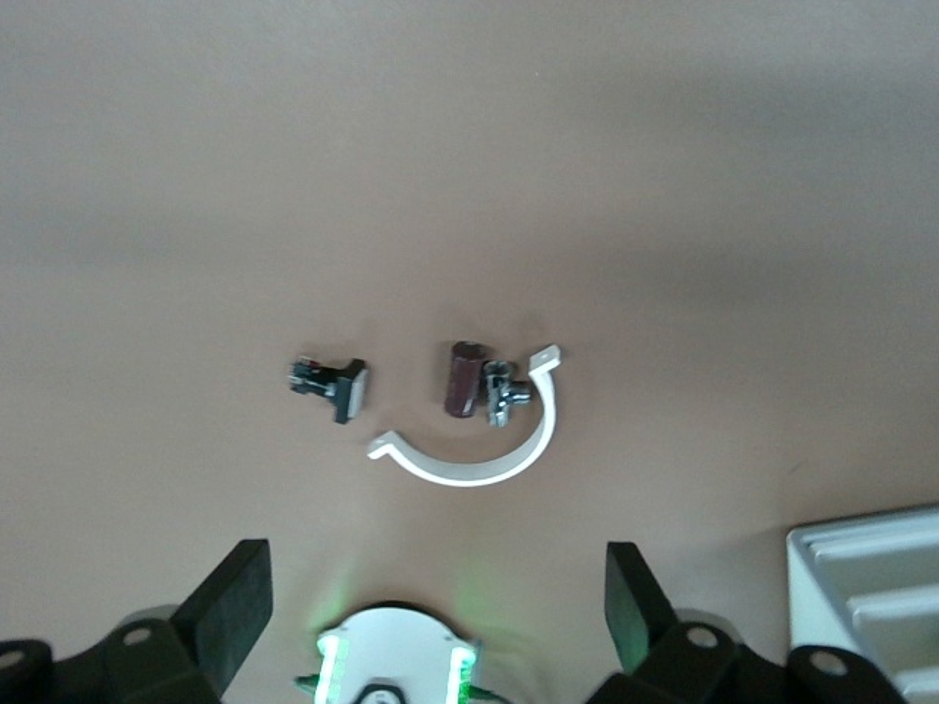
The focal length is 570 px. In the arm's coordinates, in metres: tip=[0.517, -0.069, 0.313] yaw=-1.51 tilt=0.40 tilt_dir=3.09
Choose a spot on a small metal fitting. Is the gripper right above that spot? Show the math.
Small metal fitting: at (503, 392)
Spot straight below the gripper: (477, 250)
Gap right in the image ≈ 0.022 m
Gap up in the image ≈ -0.121 m
Image right, in the arm's axes = (cos(yaw), sin(yaw)) = (cos(-1.51), sin(-1.51)) = (0.061, -0.998)
Image up, in the arm's axes = (-sin(yaw), cos(yaw)) = (0.998, 0.061)
Move = gap right × image right + gap up × image up = 0.022 × (0.061, -0.998) + (-0.121) × (0.998, 0.061) = (-0.119, -0.029) m
New position = tip + move = (0.517, -0.069) + (-0.119, -0.029) = (0.398, -0.098) m
Distance to move = √((-0.119)² + (-0.029)²) = 0.122 m
Lined up (within 0.02 m)? 0.122 ≥ 0.02, so no
